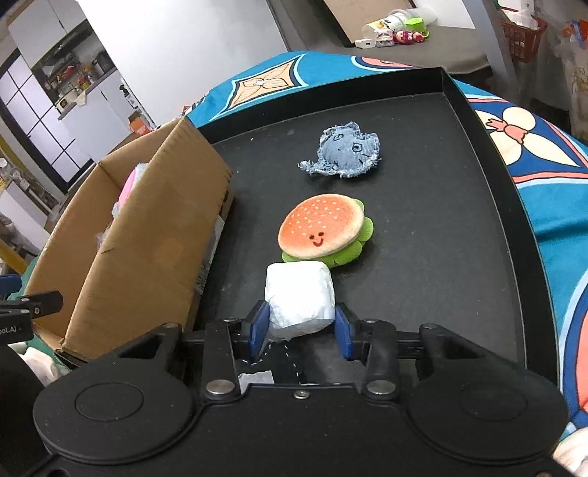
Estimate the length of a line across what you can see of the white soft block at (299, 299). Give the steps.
Real span ≈ 3.8 cm
Opposite edges: (297, 261), (301, 335)
Apparent span = sqrt((301 - 297)^2 + (335 - 261)^2) = 74 px
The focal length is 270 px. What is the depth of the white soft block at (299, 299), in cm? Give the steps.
Distance from the camera = focal length * real span / apparent span = 270 * 3.8 / 74 = 13.9 cm
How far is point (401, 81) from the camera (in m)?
0.253
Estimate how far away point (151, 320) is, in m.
0.144
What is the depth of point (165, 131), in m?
0.205
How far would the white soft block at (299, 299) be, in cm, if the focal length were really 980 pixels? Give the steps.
Distance from the camera = focal length * real span / apparent span = 980 * 3.8 / 74 = 50.3 cm
